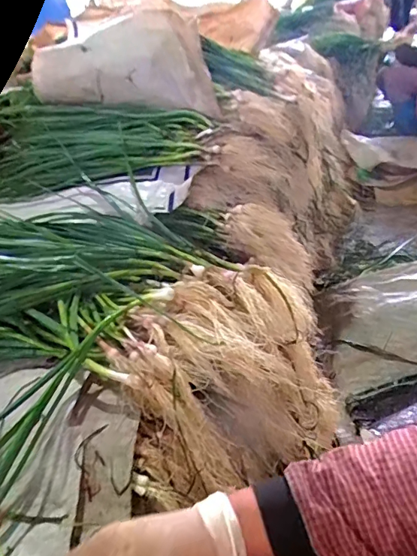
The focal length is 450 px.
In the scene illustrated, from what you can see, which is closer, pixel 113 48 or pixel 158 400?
pixel 158 400

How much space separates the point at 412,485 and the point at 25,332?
487mm

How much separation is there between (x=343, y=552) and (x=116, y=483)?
25.7 cm

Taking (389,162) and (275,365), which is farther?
(389,162)

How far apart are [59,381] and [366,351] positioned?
2.470 feet

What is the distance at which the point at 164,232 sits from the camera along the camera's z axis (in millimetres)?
804

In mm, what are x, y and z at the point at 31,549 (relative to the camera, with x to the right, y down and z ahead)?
(-172, 265, 441)

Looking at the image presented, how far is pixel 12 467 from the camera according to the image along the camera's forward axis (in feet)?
1.66

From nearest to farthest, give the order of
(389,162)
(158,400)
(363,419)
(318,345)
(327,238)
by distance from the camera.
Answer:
(158,400) → (363,419) → (318,345) → (327,238) → (389,162)

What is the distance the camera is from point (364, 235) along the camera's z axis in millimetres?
1642

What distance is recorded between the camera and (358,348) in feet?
3.50

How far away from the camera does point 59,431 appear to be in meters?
0.52

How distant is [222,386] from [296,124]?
1.893 ft

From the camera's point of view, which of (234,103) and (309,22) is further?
(309,22)

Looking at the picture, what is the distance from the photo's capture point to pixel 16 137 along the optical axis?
96.8 centimetres

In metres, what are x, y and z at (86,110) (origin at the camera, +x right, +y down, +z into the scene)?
(-0.245, -0.335, 0.905)

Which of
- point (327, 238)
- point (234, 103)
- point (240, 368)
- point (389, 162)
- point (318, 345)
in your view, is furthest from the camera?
point (389, 162)

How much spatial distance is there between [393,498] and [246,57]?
837 millimetres

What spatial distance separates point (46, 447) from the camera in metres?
0.51

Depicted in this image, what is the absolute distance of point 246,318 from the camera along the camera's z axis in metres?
0.60

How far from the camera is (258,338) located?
591 millimetres

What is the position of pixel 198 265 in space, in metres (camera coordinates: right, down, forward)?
(-0.014, -0.018, 0.669)

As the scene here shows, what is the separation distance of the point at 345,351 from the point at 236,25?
774mm
